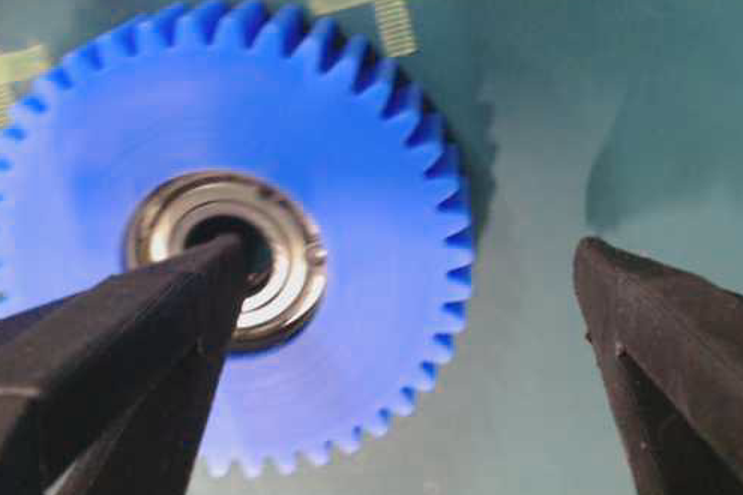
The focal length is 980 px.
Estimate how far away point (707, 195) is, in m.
0.176
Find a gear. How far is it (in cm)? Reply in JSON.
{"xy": [348, 152], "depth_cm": 15.5}
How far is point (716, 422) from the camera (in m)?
0.100
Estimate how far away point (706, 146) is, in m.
0.173
